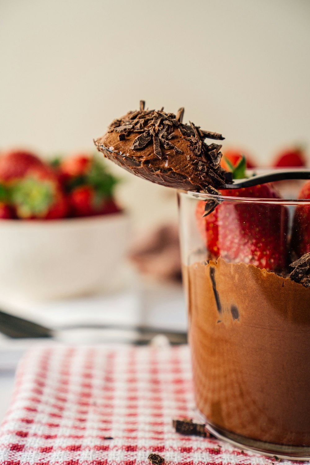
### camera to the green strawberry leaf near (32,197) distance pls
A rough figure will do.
40 centimeters.

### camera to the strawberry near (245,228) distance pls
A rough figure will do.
22 centimeters.

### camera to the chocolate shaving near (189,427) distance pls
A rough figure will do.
24 centimeters.

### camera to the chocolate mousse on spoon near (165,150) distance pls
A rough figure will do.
21 centimeters.

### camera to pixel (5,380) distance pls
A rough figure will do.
30 centimeters.

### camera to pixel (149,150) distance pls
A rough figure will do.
21 centimeters.

